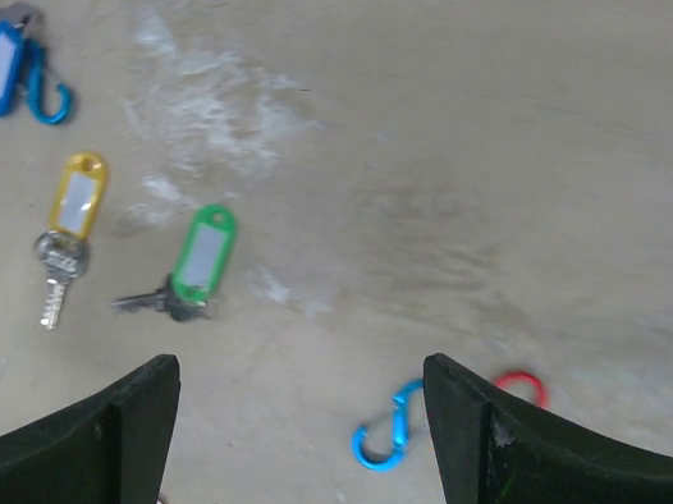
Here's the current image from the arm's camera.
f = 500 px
From the camera's view, relative to the yellow key seen at (83, 182), the glossy blue clip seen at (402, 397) is on the right.
Since the glossy blue clip won't move, the blue-tagged key seen at (4, 55) must go to the right in the image to meet it.
For the glossy blue clip versus the yellow key seen at (83, 182) in the camera frame, the vertical direction is down.
Along the image's vertical axis, the yellow key seen at (83, 182) is displaced from the blue-tagged key seen at (4, 55) in this direction: down.
